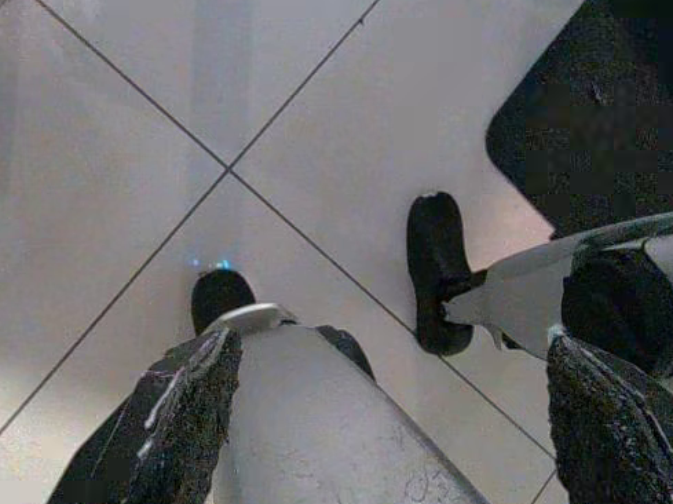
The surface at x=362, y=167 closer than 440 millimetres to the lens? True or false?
false

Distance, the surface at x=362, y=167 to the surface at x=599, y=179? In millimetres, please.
roughly 329 millimetres

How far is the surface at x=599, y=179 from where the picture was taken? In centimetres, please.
roughly 75.9 centimetres

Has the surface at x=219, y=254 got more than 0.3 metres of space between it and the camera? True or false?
true

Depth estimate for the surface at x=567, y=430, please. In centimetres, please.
roughly 10.4 centimetres

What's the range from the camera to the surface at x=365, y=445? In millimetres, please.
roughly 140 millimetres

